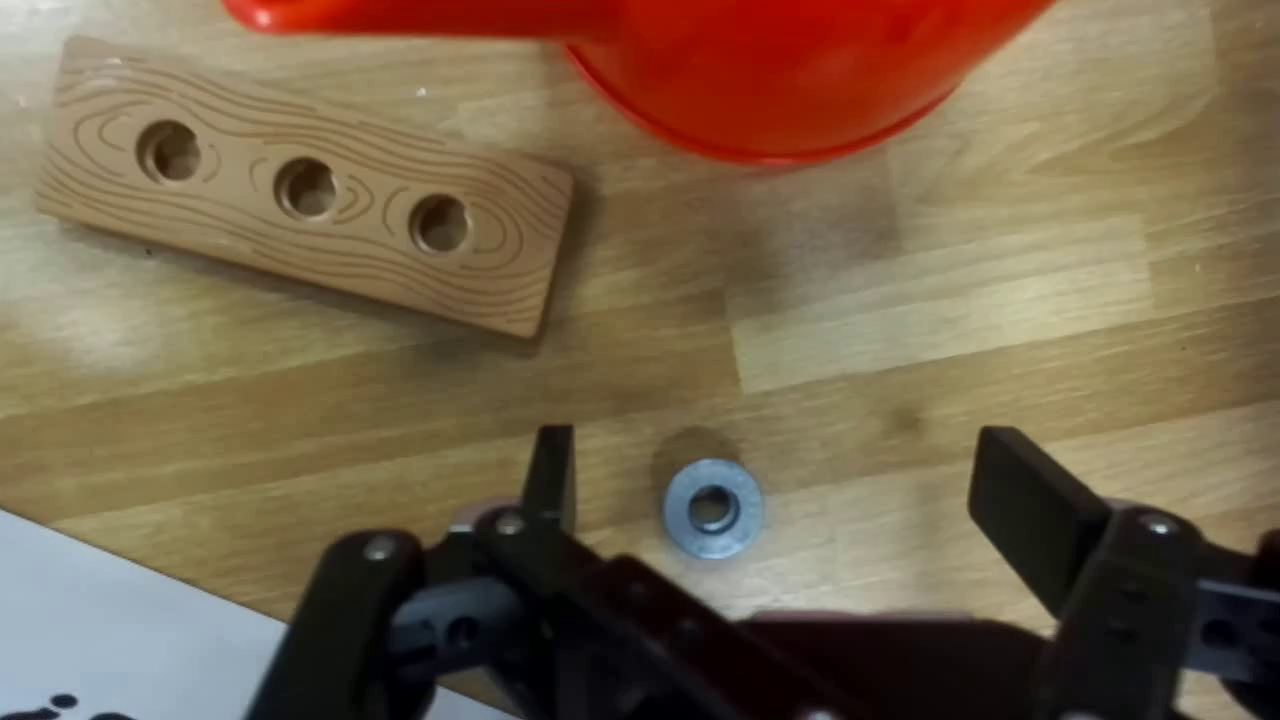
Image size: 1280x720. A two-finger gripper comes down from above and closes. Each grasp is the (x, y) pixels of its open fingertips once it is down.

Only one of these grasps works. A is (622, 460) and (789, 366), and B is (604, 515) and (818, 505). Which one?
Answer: B

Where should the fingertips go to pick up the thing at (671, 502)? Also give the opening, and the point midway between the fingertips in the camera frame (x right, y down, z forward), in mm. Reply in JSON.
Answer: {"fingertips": [[627, 550], [792, 456]], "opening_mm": 45, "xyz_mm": [17, 34, 176]}

